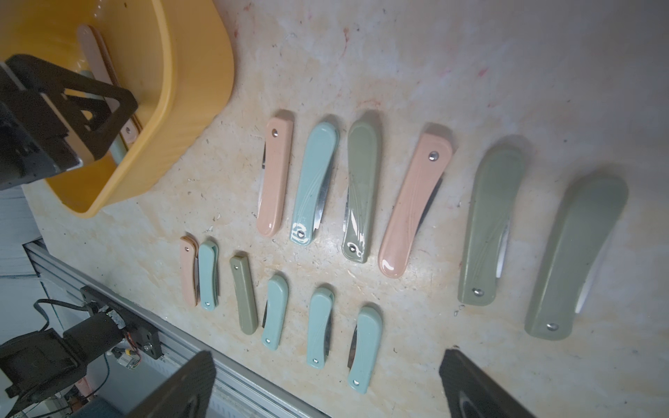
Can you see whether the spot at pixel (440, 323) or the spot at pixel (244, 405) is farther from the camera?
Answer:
spot at pixel (244, 405)
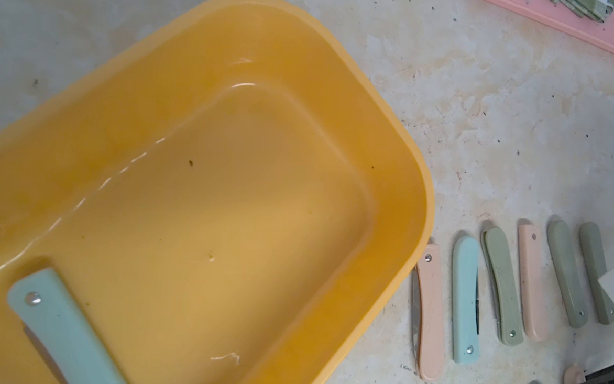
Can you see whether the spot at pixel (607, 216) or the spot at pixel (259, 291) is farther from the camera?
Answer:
spot at pixel (607, 216)
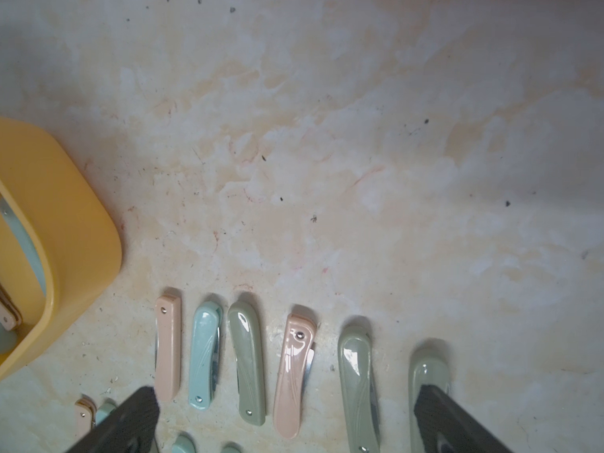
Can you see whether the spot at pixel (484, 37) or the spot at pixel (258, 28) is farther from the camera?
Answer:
spot at pixel (258, 28)
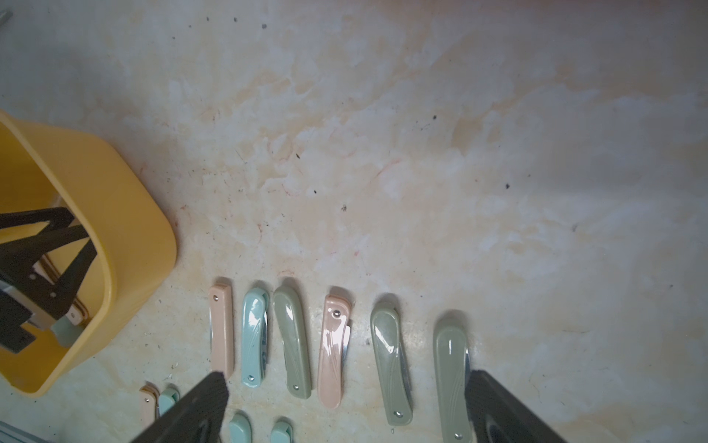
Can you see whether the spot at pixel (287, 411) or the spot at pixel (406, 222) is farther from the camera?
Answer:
spot at pixel (287, 411)
